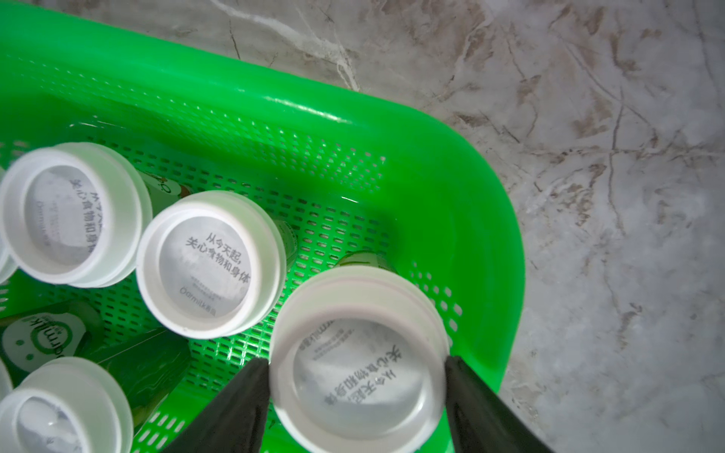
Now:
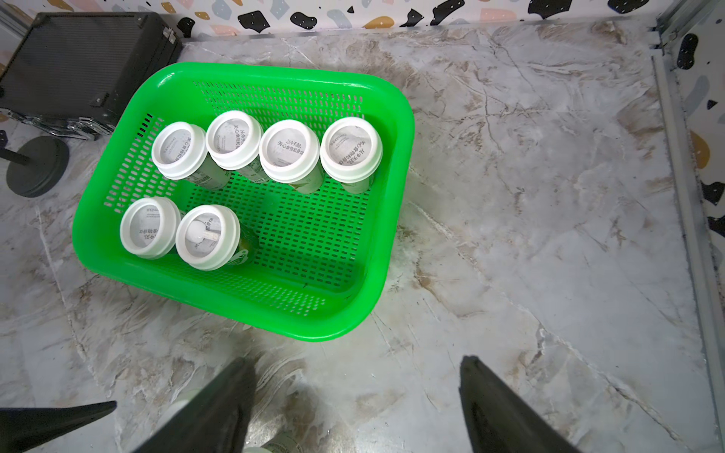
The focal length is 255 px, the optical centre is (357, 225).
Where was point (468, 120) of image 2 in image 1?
[574, 156]
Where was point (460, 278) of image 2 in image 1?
hidden
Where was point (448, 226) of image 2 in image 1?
hidden
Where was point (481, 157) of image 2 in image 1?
[583, 239]
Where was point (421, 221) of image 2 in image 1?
hidden
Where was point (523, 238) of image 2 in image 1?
[617, 387]
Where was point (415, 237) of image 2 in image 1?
hidden
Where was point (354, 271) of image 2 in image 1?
hidden
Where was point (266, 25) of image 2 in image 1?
out of view
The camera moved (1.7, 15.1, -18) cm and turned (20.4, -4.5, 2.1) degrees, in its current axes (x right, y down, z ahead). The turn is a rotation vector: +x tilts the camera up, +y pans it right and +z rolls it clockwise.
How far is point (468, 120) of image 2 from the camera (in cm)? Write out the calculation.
Same point in image 1: (574, 156)
Lens distortion: small
Corrected for the turn = (574, 156) rotated by (-20.4, 4.5, -2.1) degrees = (600, 238)
Disparity in x = 600 - 468 = 132 px
Pixels from centre = 600 - 357 = 243 px
Depth = (focal length × move right - pixels from centre × move ahead) / disparity = (255 × 1.7 - 243 × (-18)) / 132 = (433.5 - (-4374)) / 132 = 4807.5 / 132 = 36.4 cm
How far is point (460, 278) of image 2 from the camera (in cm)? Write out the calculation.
Same point in image 1: hidden, so can't triangulate
Depth ≈ 30.6 cm
